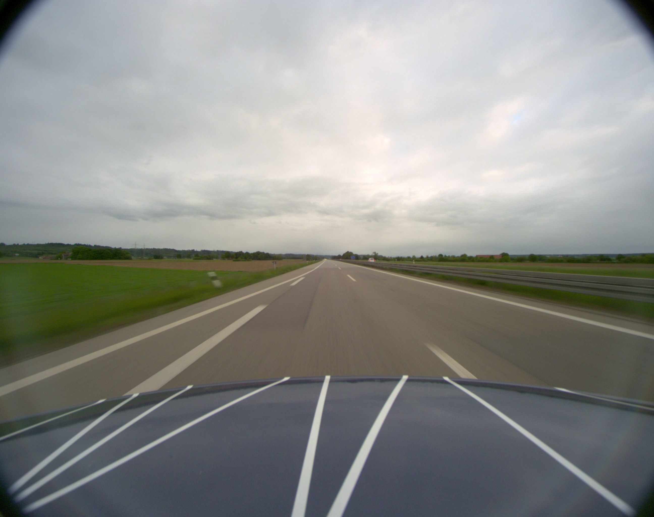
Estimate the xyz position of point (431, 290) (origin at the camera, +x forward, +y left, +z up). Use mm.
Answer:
(11014, -4962, -1431)

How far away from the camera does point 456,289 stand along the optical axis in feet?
37.3

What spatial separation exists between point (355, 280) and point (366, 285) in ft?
10.3

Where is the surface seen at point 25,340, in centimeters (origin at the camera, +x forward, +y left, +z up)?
(446, 588, -154)

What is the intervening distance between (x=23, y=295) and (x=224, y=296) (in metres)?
20.7

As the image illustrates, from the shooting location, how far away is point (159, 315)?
7.32 metres

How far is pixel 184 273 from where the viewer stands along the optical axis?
42449 millimetres

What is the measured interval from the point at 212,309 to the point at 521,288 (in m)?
11.2

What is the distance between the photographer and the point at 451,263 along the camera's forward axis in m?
44.2

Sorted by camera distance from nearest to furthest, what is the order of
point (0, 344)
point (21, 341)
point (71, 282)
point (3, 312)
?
point (0, 344) < point (21, 341) < point (3, 312) < point (71, 282)

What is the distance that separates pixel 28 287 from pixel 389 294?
3320cm

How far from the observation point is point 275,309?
25.0 ft

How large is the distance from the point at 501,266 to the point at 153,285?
141 ft

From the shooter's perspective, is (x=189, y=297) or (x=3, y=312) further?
(x=3, y=312)

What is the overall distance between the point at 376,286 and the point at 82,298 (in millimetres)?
21339

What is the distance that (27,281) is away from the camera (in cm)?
2824

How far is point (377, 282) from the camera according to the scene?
1506cm

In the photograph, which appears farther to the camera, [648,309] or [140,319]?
[140,319]

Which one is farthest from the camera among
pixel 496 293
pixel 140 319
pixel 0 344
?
pixel 496 293

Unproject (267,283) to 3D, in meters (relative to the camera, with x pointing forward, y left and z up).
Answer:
(16.24, 4.34, -1.60)

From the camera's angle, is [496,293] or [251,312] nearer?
[251,312]

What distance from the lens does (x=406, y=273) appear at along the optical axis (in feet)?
69.2

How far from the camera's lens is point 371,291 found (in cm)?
1115
